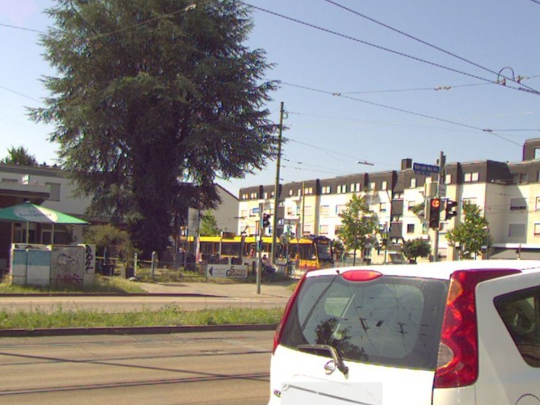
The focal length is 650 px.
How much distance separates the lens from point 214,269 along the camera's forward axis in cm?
2959

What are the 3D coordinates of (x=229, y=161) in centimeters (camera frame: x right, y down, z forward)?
(-275, -257, 4252)

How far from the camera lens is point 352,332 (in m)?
3.81

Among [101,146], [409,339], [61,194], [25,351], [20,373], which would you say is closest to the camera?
[409,339]

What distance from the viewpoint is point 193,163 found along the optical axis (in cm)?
3578

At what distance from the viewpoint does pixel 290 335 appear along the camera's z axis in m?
3.81

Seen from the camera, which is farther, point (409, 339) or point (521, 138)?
point (521, 138)

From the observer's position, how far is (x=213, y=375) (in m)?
7.68

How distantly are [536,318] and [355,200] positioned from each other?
7676 cm

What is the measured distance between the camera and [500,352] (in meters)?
2.94

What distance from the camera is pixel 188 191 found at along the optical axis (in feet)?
128

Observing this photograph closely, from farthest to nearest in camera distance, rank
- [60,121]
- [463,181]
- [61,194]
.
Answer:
[463,181]
[61,194]
[60,121]

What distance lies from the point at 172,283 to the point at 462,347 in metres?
22.5

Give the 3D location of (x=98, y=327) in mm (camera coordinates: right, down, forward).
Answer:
(-2964, 2071, 10807)

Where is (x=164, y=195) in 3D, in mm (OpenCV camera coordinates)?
(-6242, -417, 37638)

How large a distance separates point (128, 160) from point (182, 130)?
15.5 feet

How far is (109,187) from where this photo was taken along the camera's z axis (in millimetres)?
34682

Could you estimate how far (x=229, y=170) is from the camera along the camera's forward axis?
37071 millimetres

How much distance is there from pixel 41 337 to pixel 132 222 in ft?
93.6

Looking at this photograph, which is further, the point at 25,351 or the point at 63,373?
the point at 25,351

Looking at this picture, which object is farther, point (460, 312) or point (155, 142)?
point (155, 142)

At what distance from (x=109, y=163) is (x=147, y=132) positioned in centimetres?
485

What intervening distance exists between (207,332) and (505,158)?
71.0 m
